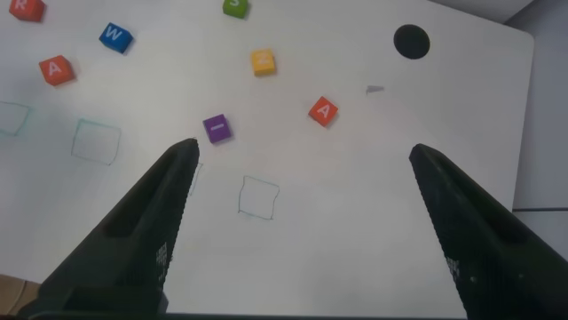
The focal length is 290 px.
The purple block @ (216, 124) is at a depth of 384 mm.
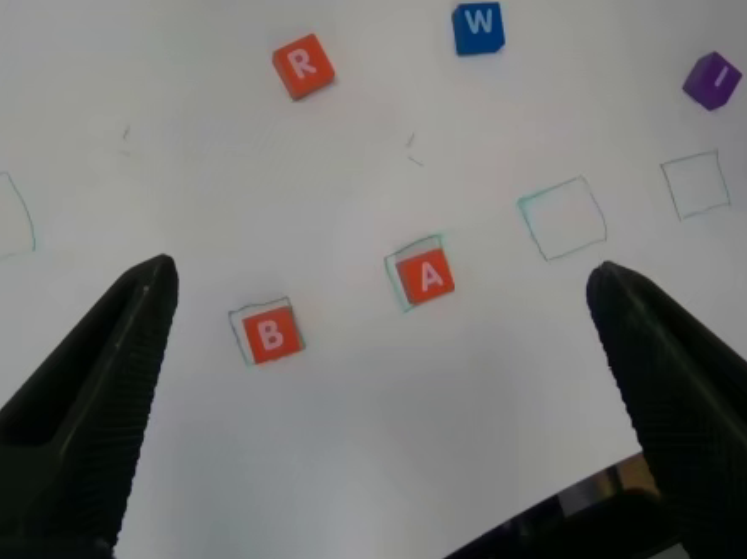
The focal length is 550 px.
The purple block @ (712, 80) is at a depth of 402 mm.
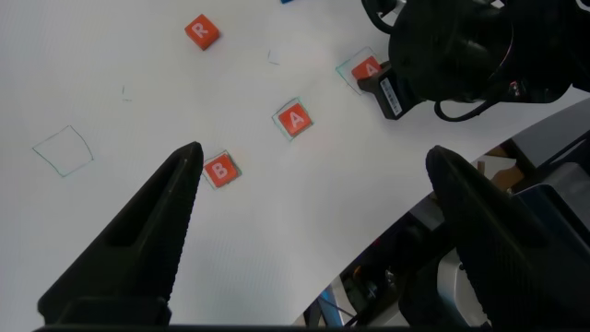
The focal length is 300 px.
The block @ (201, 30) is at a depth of 360 mm.
